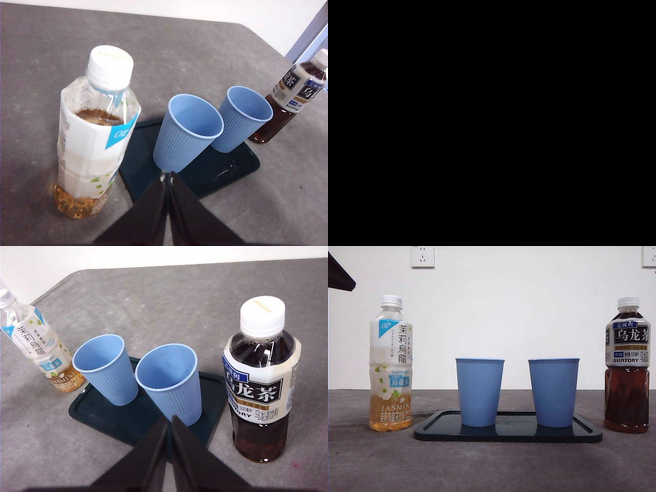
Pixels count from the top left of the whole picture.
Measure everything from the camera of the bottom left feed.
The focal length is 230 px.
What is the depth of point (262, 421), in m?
0.23
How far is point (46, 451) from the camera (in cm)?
38.3
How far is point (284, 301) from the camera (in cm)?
48.6
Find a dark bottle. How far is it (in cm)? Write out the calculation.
Location: (260, 379)
Edge pixels: (225, 372), (294, 384)
Apparent span = sqrt((294 - 225)**2 + (384 - 372)**2) = 70 px
True span ~ 6.0 cm
Depth = focal length * true span / apparent span = 230 * 6.0 / 70 = 19.7 cm
